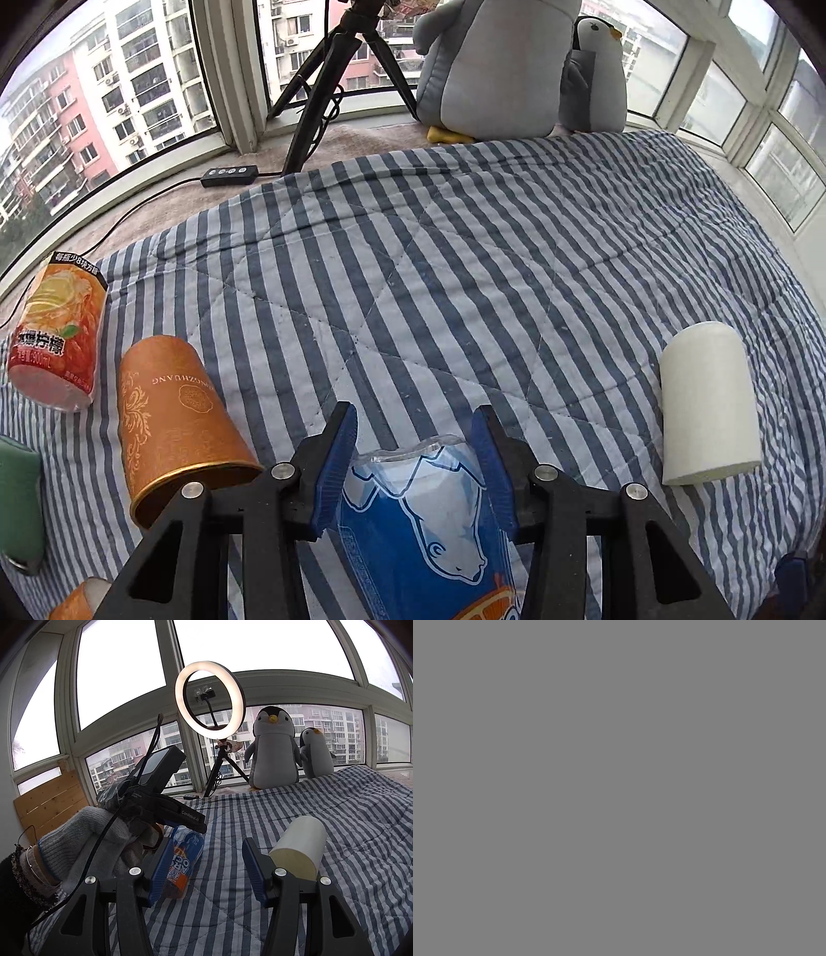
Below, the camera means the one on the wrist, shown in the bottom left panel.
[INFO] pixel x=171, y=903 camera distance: 7.8 inches
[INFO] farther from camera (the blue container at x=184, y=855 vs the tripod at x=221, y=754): The tripod
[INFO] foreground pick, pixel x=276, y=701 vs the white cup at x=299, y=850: The white cup at x=299, y=850
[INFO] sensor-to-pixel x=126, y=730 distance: 23.7 inches
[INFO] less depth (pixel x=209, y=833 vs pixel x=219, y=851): Pixel x=219, y=851
